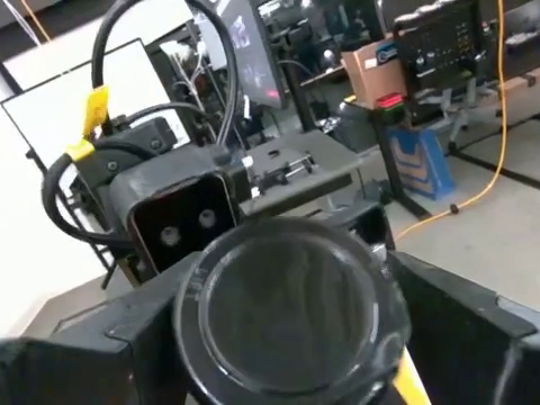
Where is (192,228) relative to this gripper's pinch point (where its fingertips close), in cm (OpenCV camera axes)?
(-4.6, -0.7, 5.8)

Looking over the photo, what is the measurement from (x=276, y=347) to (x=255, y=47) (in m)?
0.901

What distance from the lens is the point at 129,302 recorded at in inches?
2.85

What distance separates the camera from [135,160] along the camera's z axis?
0.206 meters

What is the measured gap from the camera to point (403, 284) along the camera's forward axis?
0.092 m

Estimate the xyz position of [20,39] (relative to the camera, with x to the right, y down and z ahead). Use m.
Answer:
(-2.088, -1.361, 3.028)

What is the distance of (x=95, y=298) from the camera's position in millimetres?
3157

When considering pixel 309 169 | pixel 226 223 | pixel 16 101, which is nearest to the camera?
pixel 226 223

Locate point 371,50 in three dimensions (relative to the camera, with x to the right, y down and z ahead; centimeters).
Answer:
(59.7, -89.3, 213.6)

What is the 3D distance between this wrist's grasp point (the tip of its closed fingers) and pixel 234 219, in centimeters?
7.1

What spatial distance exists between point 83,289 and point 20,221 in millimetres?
829

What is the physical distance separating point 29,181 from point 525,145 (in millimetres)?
4049

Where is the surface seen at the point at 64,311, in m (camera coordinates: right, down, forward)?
(-1.797, 0.951, 3.173)

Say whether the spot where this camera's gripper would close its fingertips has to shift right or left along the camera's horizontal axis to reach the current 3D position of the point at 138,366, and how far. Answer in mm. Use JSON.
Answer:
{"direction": "left", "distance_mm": 32}

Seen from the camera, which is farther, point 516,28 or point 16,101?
point 16,101

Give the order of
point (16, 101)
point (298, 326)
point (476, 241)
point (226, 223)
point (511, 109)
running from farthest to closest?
1. point (511, 109)
2. point (16, 101)
3. point (476, 241)
4. point (226, 223)
5. point (298, 326)

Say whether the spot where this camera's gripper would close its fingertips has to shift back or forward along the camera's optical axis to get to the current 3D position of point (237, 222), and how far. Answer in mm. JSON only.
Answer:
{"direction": "forward", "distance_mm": 66}

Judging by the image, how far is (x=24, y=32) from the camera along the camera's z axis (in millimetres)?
3016

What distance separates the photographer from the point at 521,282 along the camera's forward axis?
1.619m

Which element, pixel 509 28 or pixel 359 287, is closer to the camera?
pixel 359 287

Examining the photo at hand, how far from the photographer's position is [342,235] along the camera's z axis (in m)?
0.077

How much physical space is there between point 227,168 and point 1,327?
3.387 meters

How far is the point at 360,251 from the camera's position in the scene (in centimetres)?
7.6

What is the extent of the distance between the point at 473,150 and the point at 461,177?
0.440 m

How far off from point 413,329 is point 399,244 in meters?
2.263

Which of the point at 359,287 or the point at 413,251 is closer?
the point at 359,287

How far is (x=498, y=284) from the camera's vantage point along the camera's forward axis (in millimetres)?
1662
